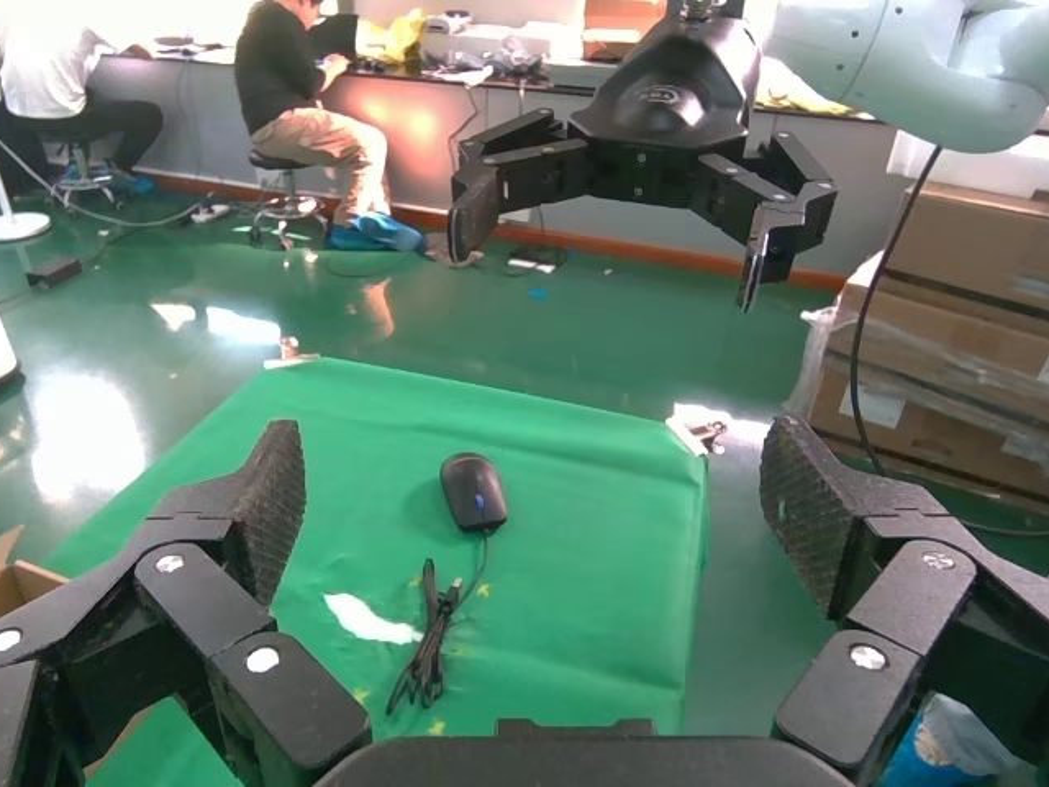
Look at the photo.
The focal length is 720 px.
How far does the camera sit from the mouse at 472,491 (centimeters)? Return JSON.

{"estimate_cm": 72}

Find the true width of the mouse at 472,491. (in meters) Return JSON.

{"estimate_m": 0.06}

